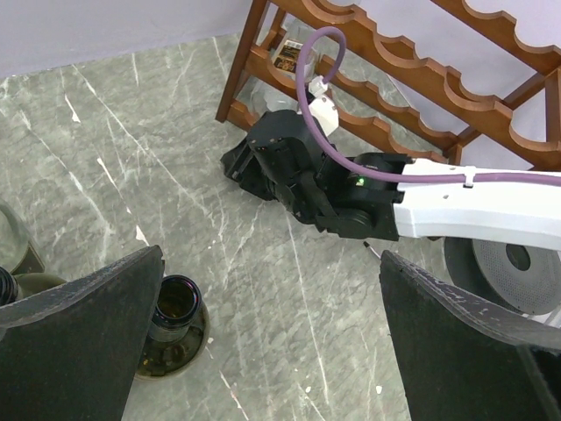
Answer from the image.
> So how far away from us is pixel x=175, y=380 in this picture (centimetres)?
44.1
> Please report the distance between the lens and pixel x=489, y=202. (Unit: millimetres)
306
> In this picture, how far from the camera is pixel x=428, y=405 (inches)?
3.9
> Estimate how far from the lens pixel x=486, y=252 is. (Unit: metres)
0.605
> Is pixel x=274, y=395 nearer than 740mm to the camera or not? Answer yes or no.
yes
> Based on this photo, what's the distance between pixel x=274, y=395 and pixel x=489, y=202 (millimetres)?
340
